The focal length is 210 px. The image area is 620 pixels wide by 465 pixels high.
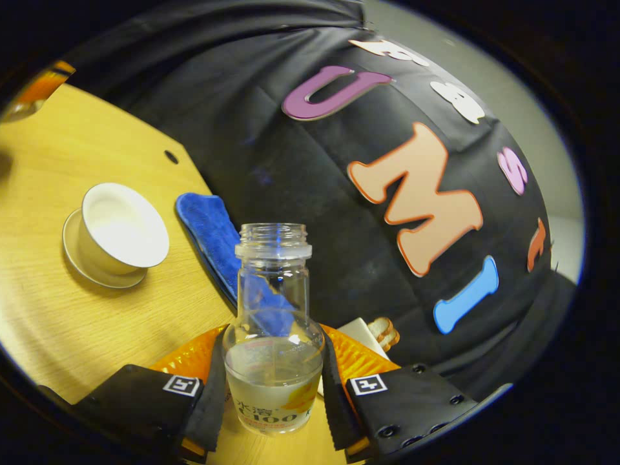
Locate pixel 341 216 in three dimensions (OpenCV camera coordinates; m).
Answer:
(0.093, -0.055, 0.597)

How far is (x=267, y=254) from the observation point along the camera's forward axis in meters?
0.102

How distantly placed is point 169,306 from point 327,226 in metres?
0.484

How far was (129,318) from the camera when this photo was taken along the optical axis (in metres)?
0.122

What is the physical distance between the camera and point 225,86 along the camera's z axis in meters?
0.446

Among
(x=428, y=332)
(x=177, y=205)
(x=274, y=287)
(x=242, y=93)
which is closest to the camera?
(x=274, y=287)

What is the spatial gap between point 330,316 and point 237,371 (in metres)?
0.575

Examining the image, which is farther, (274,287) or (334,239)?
(334,239)

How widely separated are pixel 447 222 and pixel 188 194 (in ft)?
2.425

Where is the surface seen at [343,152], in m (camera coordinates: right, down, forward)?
(0.105, -0.265, 0.559)

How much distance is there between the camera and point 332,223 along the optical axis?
600mm

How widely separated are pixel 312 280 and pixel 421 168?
1.753 ft

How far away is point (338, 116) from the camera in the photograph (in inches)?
20.26

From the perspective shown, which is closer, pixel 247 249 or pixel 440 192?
pixel 247 249

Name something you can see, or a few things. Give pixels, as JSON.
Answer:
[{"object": "teacup", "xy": [121, 226]}, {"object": "clear uncapped water bottle", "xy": [272, 323]}, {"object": "towel", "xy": [211, 232]}]

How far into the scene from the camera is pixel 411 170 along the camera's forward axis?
566 mm

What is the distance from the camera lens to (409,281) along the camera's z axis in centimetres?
58.5

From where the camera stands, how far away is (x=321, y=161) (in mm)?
566
